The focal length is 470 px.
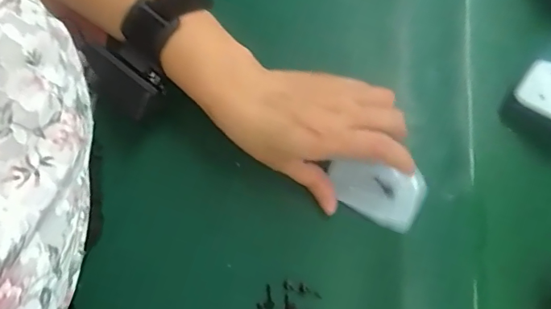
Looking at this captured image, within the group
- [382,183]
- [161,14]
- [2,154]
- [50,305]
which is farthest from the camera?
[382,183]

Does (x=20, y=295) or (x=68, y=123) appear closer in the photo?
(x=20, y=295)

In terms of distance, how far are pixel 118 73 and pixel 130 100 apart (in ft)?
0.070

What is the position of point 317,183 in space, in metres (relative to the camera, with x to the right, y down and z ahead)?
(0.031, 0.021, 0.344)

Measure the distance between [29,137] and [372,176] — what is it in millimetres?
233

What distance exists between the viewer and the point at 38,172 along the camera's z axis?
8.65 inches

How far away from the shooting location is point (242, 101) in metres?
0.309

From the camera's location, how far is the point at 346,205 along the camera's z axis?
356mm

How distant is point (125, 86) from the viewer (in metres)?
0.340

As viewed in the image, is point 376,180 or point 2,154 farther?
point 376,180

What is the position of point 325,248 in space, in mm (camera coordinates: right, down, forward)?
(37, 71, 353)

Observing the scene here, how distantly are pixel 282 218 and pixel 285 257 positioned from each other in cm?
2.9

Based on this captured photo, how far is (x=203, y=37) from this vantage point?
0.319 metres

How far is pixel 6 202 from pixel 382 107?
22.7 centimetres

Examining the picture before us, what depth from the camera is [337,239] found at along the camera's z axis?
13.93 inches

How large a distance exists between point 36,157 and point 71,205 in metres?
0.036

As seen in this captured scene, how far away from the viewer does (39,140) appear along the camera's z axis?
221mm

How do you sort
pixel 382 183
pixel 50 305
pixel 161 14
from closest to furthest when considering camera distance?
pixel 50 305 → pixel 161 14 → pixel 382 183

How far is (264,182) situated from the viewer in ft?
1.182

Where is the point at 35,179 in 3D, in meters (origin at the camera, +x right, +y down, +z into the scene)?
(-0.111, 0.011, 0.217)

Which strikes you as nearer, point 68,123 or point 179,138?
point 68,123

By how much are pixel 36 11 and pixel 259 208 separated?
203 mm

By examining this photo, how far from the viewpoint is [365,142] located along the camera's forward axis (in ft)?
1.004
